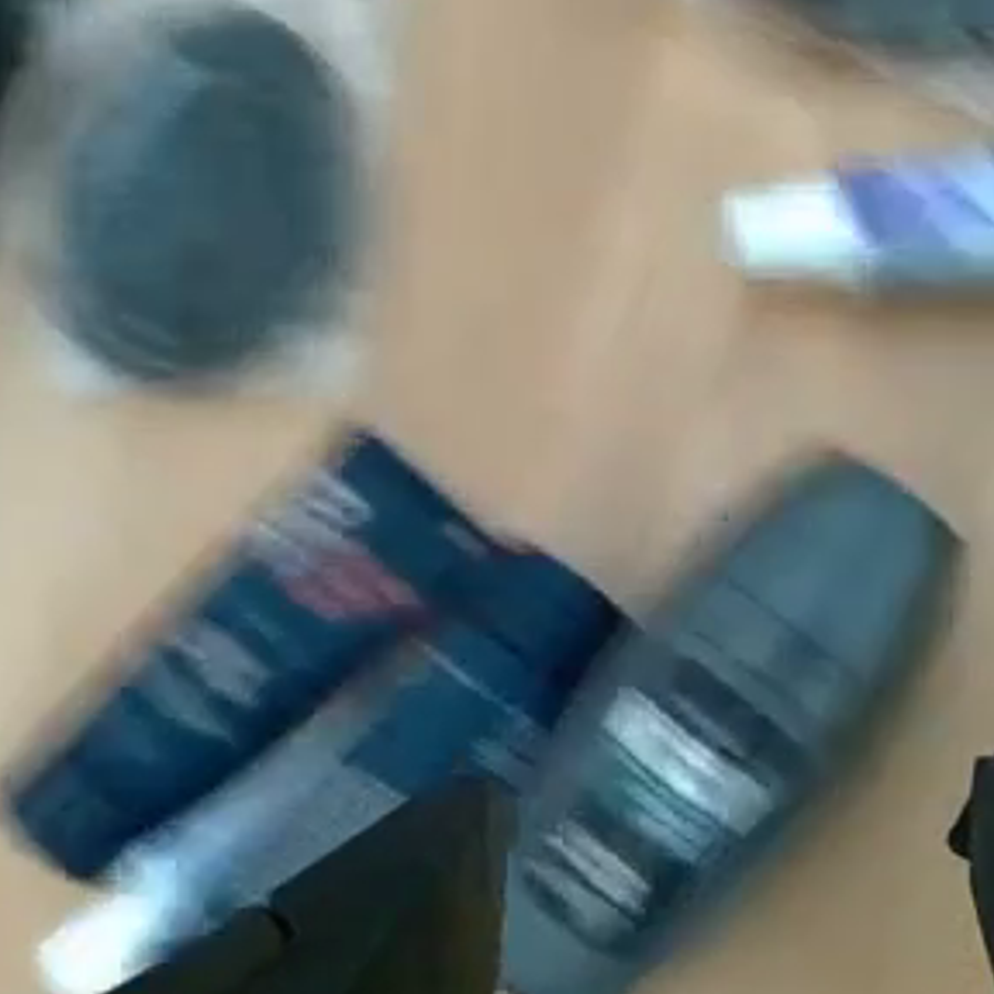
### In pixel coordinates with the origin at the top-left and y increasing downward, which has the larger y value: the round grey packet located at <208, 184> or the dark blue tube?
the dark blue tube

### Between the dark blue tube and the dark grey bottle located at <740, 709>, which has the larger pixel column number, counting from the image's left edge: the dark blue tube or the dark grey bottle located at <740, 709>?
the dark grey bottle

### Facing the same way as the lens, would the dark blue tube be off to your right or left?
left

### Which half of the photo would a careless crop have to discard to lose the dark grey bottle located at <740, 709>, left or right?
right

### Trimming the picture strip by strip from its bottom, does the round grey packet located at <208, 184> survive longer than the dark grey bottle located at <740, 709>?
yes

